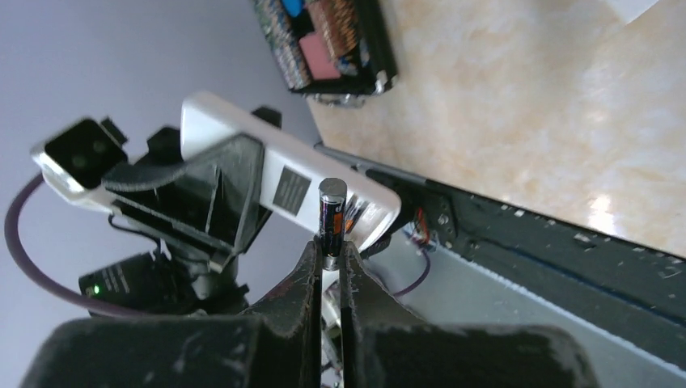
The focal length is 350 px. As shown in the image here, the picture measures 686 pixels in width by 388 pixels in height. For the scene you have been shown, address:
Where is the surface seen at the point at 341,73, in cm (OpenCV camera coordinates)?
(-0.2, -16.9, 48.3)

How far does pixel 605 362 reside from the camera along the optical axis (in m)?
0.374

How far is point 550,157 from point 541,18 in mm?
116

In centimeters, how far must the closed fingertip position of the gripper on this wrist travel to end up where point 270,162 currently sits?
6.8

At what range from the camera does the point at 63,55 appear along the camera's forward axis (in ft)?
1.761

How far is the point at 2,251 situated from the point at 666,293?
0.857 metres

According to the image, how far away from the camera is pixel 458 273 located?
541 mm

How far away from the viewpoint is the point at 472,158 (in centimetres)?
39.1

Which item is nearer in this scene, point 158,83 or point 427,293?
point 158,83

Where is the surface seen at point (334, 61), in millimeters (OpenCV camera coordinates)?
(-11, -174, 451)

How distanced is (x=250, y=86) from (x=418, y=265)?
0.473 metres

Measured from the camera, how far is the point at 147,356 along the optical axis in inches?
1.24

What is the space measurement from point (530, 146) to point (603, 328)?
203mm

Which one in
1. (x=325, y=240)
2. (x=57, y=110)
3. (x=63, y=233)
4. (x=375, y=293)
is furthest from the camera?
(x=63, y=233)

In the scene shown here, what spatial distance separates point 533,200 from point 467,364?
1.198ft

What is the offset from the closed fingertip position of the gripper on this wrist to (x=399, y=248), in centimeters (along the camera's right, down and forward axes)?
(11.2, 8.1, 53.0)

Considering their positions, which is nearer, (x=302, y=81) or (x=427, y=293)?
(x=302, y=81)

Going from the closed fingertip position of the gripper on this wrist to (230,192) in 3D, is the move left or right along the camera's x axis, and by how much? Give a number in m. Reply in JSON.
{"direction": "left", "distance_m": 0.063}

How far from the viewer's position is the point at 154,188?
8.44 inches

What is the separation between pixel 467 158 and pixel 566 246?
13.4cm

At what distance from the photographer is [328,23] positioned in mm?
415

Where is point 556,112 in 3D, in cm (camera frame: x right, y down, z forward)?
(17.3, -6.8, 28.2)

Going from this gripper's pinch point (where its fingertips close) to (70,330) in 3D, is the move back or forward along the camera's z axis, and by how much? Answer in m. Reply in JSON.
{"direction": "back", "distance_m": 0.116}

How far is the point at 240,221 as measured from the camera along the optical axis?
20.6 centimetres

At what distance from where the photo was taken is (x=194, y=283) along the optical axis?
298 mm

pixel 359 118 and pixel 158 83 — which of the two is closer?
pixel 359 118

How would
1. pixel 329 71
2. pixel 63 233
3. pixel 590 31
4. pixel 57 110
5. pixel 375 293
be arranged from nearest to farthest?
pixel 375 293 < pixel 590 31 < pixel 329 71 < pixel 57 110 < pixel 63 233
